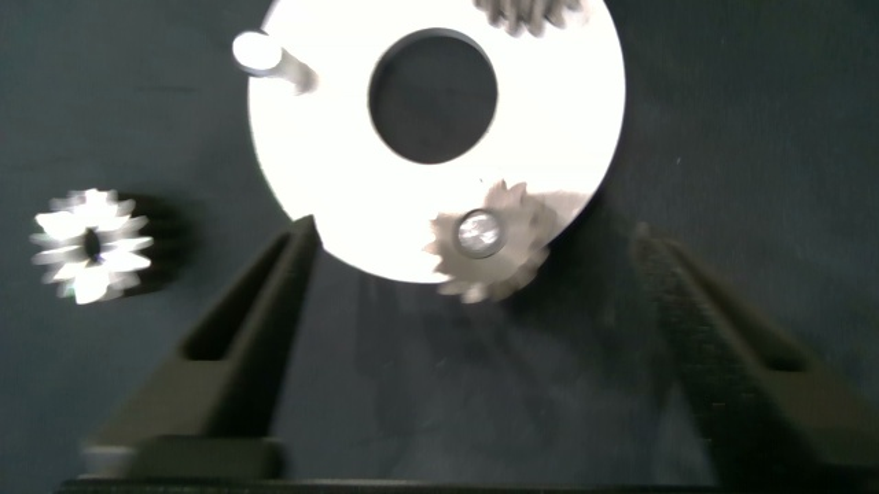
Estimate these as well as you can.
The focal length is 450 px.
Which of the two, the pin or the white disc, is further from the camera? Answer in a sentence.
Out of the pin and the white disc, the one further from the camera is the white disc.
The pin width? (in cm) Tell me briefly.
The width of the pin is 1.5cm.
